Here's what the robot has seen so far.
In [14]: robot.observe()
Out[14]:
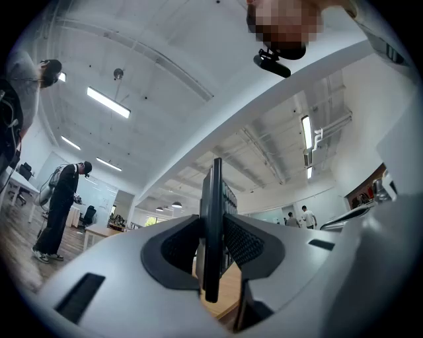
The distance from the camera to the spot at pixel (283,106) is 193 cm.
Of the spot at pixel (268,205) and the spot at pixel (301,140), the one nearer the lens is the spot at pixel (301,140).
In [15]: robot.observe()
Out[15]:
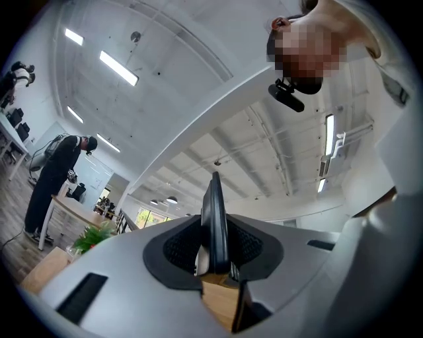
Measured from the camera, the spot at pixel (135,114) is 271 cm away.
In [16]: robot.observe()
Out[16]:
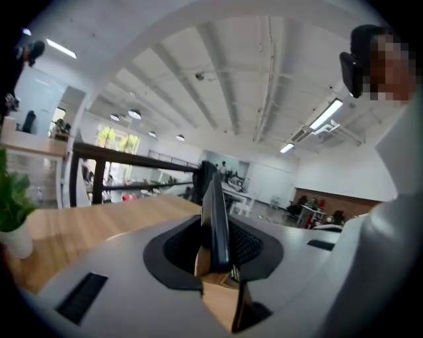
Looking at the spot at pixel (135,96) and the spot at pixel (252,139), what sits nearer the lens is the spot at pixel (135,96).
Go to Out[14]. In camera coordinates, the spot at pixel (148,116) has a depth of 249 cm.
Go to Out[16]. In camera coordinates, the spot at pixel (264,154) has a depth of 530 cm.
